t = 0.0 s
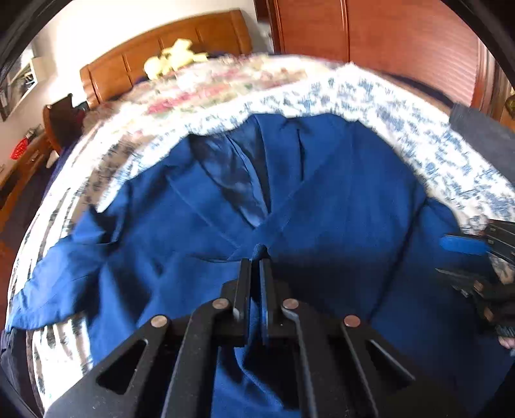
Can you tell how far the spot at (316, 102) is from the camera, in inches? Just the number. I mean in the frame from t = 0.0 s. 15.9
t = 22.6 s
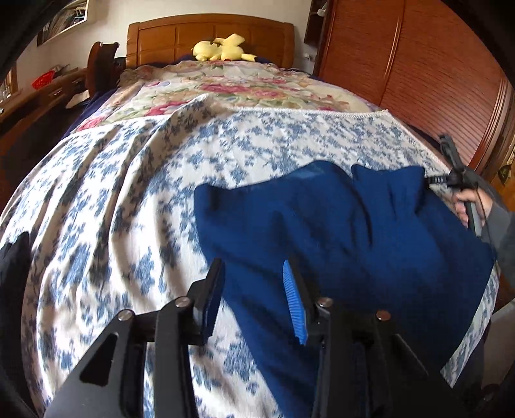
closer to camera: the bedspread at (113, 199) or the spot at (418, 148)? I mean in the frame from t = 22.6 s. bedspread at (113, 199)
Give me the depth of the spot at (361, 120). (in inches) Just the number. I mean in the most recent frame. 23.9
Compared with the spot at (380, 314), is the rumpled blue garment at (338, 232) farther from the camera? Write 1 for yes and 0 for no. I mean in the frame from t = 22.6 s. 1
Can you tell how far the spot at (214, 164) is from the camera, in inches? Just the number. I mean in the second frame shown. 12.5
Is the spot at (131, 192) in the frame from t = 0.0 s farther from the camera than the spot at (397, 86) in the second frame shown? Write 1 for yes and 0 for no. 0
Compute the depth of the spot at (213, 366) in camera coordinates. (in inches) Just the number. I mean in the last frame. 4.8
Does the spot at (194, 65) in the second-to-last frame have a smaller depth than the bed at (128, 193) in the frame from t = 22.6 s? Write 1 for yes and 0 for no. 0
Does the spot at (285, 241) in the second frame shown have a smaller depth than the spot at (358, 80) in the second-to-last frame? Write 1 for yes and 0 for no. 1
